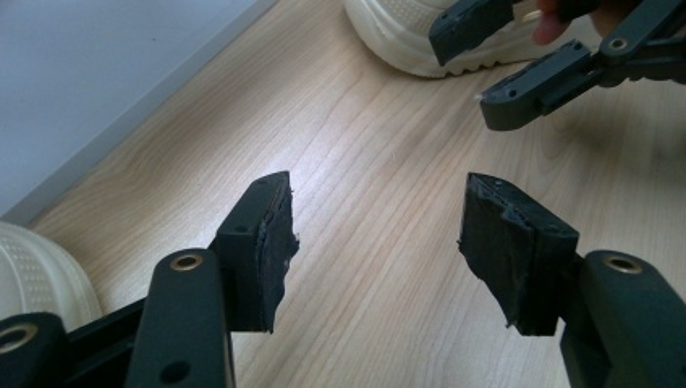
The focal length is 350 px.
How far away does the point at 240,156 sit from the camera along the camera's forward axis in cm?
17.8

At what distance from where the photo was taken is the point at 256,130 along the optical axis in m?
0.187

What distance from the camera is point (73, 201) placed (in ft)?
0.491

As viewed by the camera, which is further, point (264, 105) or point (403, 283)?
point (264, 105)

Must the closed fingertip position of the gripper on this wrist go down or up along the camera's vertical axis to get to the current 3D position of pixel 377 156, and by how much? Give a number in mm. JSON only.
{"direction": "up", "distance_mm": 23}

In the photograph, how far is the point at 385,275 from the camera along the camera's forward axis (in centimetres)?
16.4

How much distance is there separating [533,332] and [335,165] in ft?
0.417

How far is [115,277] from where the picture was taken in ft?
0.457

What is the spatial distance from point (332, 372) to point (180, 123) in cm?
13.9

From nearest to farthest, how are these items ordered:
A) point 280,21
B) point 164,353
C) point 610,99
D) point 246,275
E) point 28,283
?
1. point 164,353
2. point 246,275
3. point 28,283
4. point 280,21
5. point 610,99

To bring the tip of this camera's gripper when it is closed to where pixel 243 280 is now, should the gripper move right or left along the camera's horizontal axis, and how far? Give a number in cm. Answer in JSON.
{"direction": "left", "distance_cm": 3.1}

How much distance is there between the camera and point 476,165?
208 mm

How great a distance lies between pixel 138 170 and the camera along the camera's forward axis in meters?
0.163

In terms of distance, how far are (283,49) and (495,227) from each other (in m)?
0.183

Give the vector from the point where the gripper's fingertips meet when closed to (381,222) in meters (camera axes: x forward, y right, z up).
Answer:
(0.065, 0.009, -0.012)

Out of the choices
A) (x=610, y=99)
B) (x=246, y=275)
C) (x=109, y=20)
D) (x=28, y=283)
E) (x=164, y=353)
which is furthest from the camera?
(x=610, y=99)

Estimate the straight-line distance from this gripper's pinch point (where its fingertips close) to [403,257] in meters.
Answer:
0.068

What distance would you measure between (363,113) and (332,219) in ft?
0.237

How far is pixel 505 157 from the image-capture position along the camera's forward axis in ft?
0.709

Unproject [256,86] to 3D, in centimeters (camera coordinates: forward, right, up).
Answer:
(20.1, -5.0, 6.2)

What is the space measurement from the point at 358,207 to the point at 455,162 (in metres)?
0.069

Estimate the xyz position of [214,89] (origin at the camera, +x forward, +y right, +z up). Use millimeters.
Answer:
(194, -71, 58)

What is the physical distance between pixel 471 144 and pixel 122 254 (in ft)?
0.632

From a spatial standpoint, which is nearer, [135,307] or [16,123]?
[135,307]

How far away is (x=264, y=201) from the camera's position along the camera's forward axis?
3.43 inches

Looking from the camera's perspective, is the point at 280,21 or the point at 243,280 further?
the point at 280,21

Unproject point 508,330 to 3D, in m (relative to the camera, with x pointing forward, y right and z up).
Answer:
(0.164, 0.078, -0.064)
